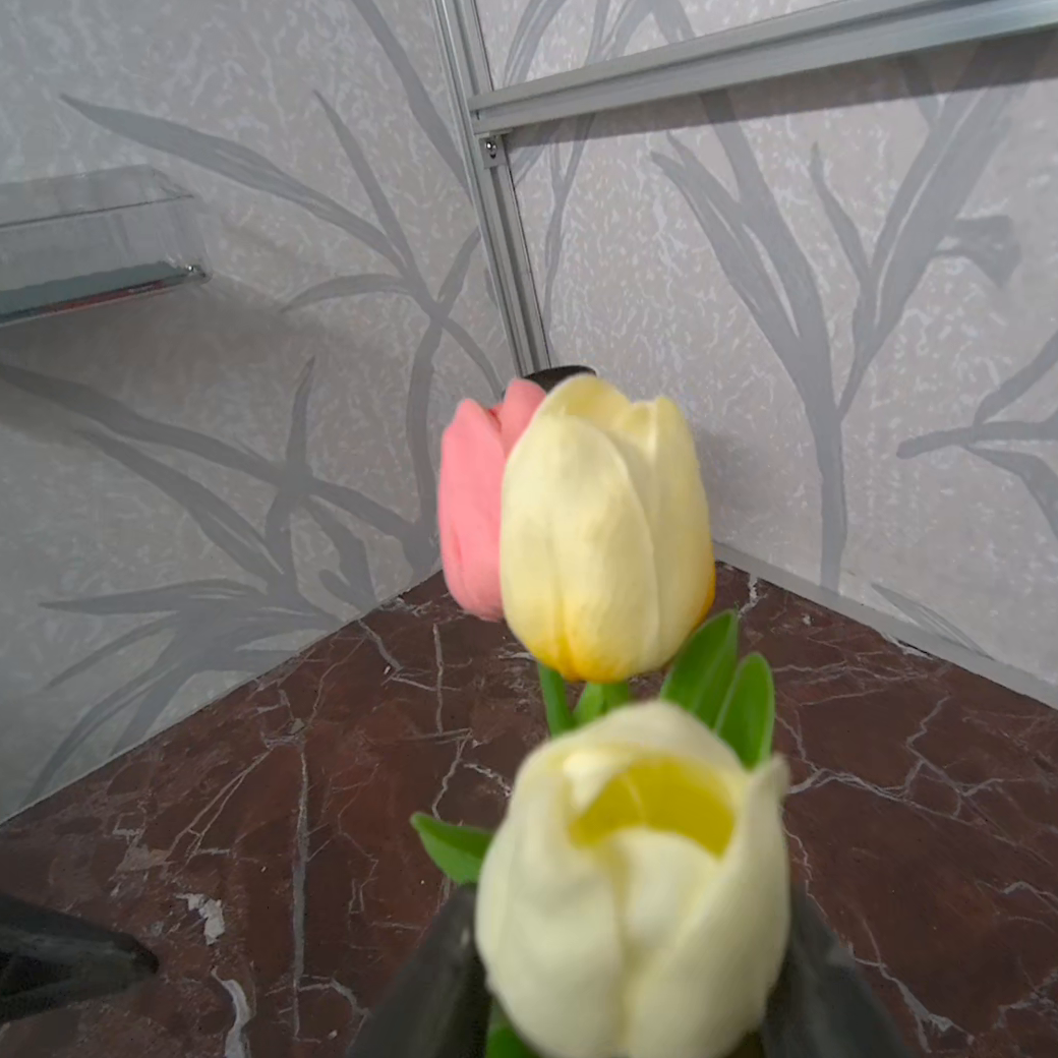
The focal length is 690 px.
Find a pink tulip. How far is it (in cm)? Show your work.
Pixel: (484, 429)
Opposite edges: (457, 602), (495, 406)
Size in the image = sqrt((495 - 457)**2 + (602 - 406)**2) = 200 px
True size ~ 3.9 cm
Depth = focal length * true size / size in the image = 690 * 3.9 / 200 = 13.5 cm
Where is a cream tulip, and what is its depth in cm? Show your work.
Pixel: (667, 942)
Opposite edges: (481, 869), (788, 904)
Size in the image = sqrt((788 - 481)**2 + (904 - 869)**2) = 309 px
True size ~ 3.4 cm
Depth = focal length * true size / size in the image = 690 * 3.4 / 309 = 7.6 cm
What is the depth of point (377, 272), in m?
0.697
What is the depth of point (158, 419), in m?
0.608
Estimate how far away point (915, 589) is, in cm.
55.9
